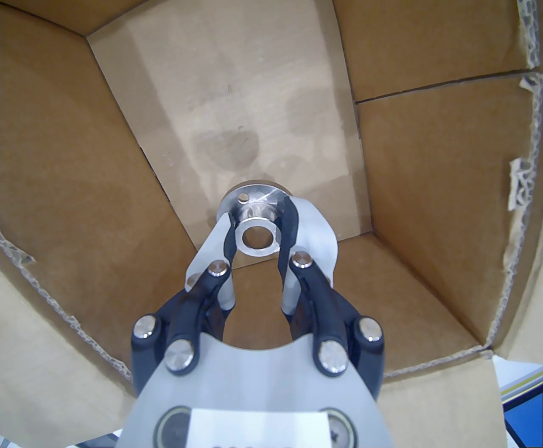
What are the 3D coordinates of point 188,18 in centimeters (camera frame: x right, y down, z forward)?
(-6.3, -17.1, 16.3)

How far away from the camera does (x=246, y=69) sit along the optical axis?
0.180 metres

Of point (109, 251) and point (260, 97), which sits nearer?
point (109, 251)

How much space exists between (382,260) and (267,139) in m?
0.172

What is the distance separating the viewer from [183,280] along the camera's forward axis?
218 mm

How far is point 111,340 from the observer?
4.86 inches

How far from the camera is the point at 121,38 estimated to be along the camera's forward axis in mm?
169

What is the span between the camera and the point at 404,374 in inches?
4.60

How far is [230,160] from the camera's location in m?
0.214

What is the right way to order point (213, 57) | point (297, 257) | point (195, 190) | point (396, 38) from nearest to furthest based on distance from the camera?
point (297, 257), point (396, 38), point (213, 57), point (195, 190)

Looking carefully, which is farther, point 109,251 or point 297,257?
point 109,251

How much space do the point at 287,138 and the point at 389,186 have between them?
108mm

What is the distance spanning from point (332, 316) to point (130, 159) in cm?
21.5

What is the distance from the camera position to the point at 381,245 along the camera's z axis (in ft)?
0.722

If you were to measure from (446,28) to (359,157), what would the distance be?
13.7 centimetres

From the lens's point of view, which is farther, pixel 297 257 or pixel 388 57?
pixel 388 57

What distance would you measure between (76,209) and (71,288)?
50 millimetres

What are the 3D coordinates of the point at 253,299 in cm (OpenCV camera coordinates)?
(-1.0, 9.0, 21.7)

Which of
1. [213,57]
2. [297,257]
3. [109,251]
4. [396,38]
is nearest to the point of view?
[297,257]

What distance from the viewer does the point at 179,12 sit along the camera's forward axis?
16.2cm

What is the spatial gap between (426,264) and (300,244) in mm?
134

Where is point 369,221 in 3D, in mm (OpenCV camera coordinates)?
(130, 7, 241)

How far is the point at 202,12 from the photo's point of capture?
0.162 m
